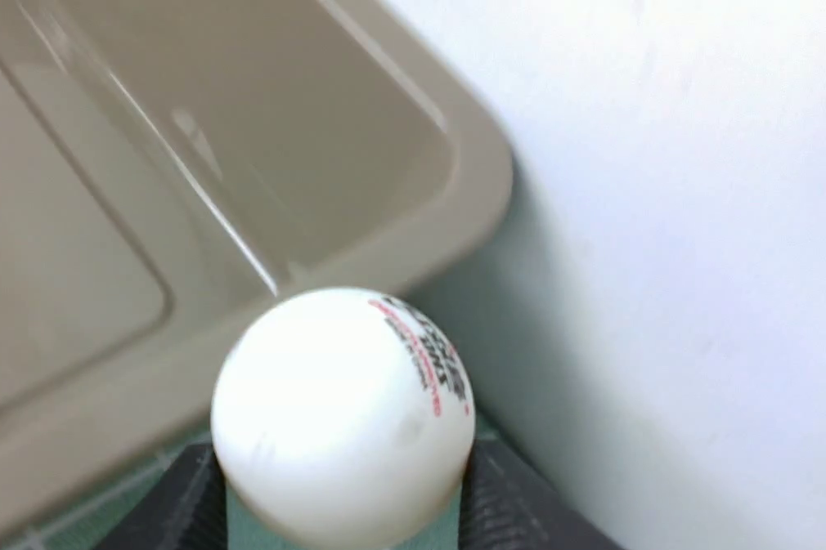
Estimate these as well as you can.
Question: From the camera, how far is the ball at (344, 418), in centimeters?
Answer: The camera is 10.0cm from the ball at (344, 418).

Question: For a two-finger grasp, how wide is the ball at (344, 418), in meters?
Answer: Just about 0.039m.

